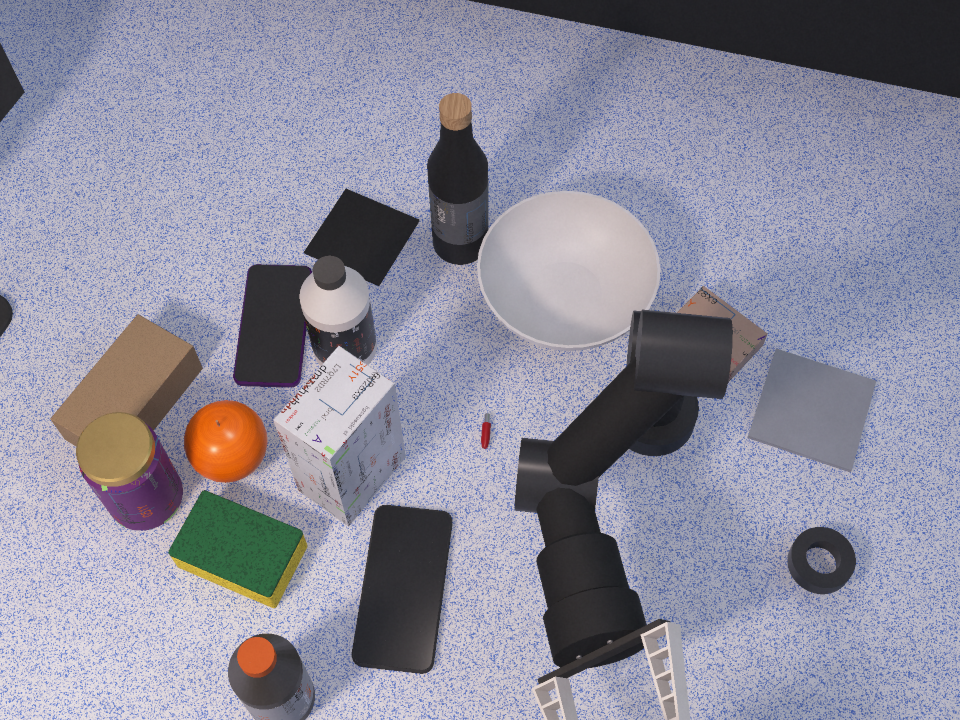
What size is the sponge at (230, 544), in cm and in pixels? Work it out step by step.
Physical size ≈ 11.2 cm
Opposite edges: (183, 524), (293, 571)
Apparent size = √((293 − 183)² + (571 − 524)²) = 120 px
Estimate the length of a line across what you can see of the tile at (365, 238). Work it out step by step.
Physical size ≈ 9.0 cm
Opposite edges: (325, 220), (399, 253)
Apparent size = √((399 − 325)² + (253 − 220)²) = 81 px
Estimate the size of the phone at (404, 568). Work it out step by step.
Physical size ≈ 15.6 cm
Opposite edges: (391, 669), (412, 507)
Apparent size = √((412 − 391)² + (669 − 507)²) = 163 px
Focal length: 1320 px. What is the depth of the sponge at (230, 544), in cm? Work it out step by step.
Depth = focal length × physical size ÷ apparent size = 1320 × 11.2 ÷ 120 = 123.2 cm
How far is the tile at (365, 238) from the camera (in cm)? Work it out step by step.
Depth = focal length × physical size ÷ apparent size = 1320 × 9.0 ÷ 81 = 146.7 cm
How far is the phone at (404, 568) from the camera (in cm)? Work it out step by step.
Depth = focal length × physical size ÷ apparent size = 1320 × 15.6 ÷ 163 = 126.3 cm
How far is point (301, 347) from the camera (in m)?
1.352
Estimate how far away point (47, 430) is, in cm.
132.0
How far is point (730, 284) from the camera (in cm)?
139.1
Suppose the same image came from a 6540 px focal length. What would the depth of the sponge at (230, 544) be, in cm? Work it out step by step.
Depth = focal length × physical size ÷ apparent size = 6540 × 11.2 ÷ 120 = 610.4 cm
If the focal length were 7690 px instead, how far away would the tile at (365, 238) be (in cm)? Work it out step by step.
Depth = focal length × physical size ÷ apparent size = 7690 × 9.0 ÷ 81 = 854.4 cm
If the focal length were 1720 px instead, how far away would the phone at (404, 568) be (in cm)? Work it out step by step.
Depth = focal length × physical size ÷ apparent size = 1720 × 15.6 ÷ 163 = 164.6 cm
